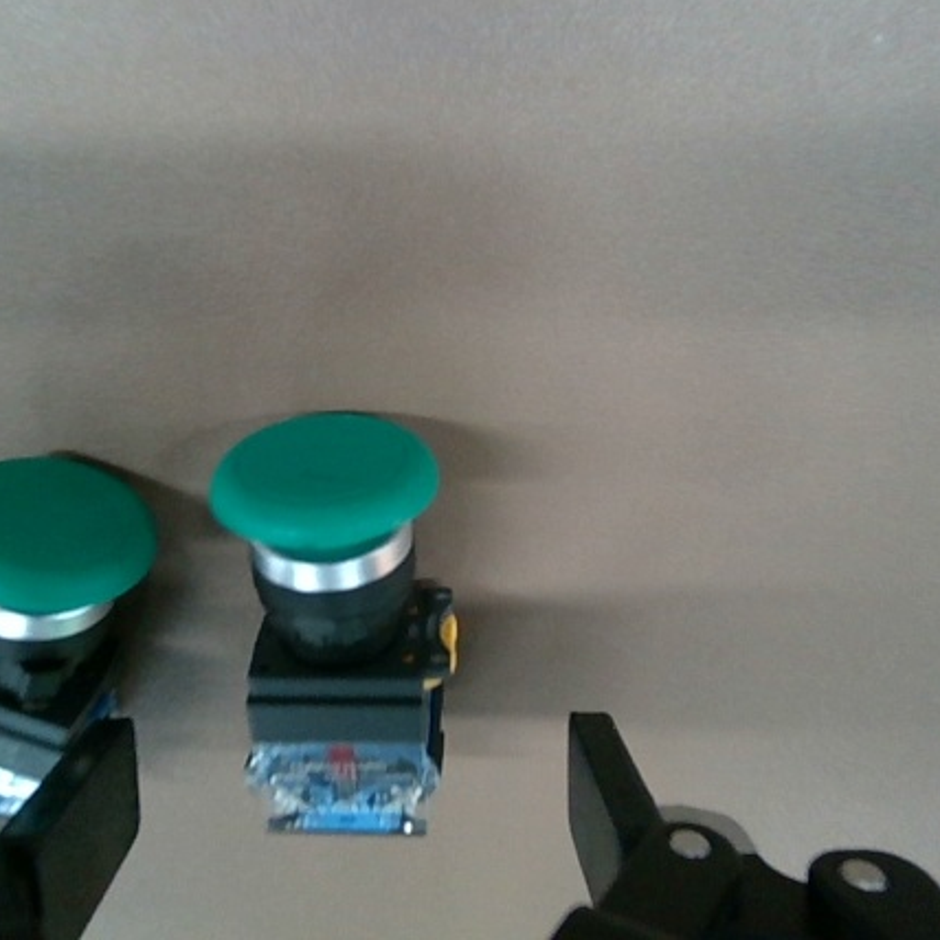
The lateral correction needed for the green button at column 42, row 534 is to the left.
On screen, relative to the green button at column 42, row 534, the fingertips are lower.
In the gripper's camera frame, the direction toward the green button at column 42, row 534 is up.
